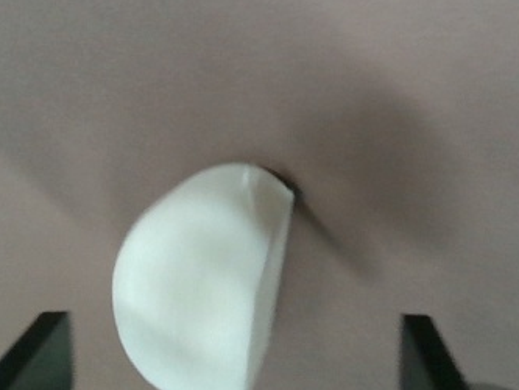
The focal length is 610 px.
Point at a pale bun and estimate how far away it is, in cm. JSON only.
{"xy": [203, 301], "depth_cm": 15.9}
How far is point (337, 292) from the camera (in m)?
0.183
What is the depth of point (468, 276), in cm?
17.0
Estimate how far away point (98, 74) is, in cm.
18.6
